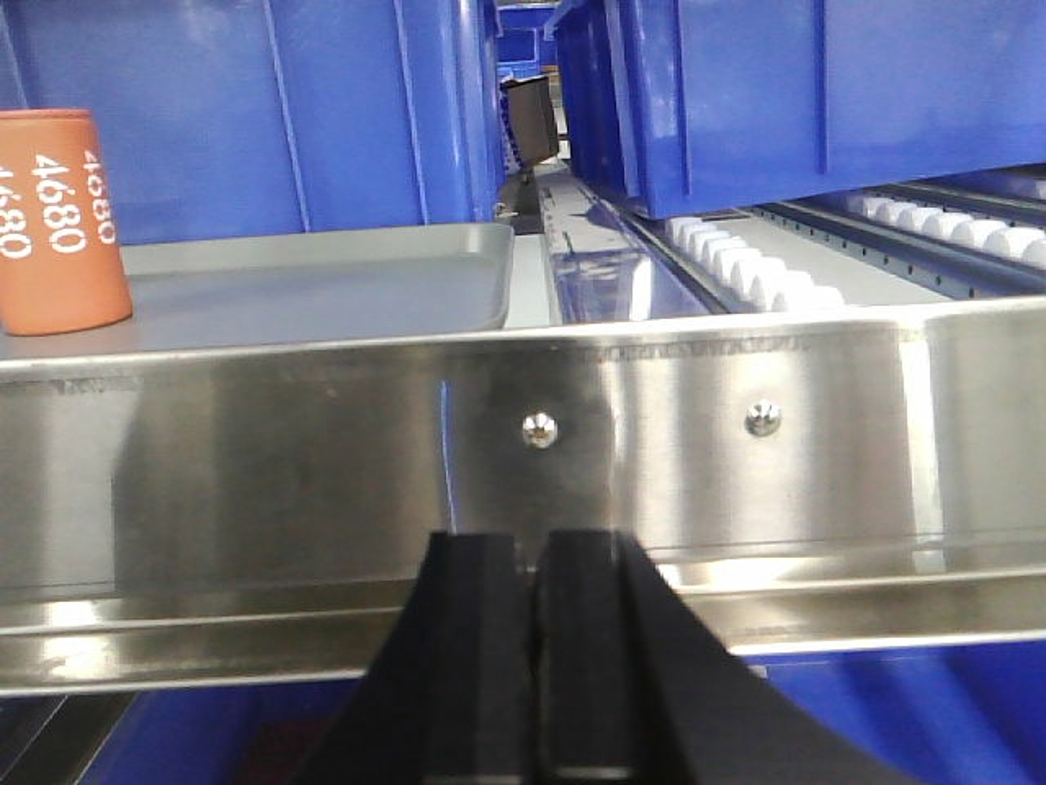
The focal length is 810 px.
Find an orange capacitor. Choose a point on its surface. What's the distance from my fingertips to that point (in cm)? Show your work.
Where the fingertips would meet: at (523, 567), depth ≈ 12.0 cm
Orange capacitor: at (62, 282), depth ≈ 30.8 cm
Forward = object depth − fingertip depth = 30.8 − 12.0 = 18.8 cm
Right of the fingertips ≈ -17.4 cm
Down from the fingertips ≈ -6.2 cm
Total distance = √(forward² + right² + down²) = √(18.8² + (-17.4)² + (-6.2)²) = 26.4 cm
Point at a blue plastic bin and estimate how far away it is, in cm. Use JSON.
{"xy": [252, 115], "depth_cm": 44.3}
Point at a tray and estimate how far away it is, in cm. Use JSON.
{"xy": [430, 277], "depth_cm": 40.3}
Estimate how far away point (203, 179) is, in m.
0.453
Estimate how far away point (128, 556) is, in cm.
22.0
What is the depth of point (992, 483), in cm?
21.4
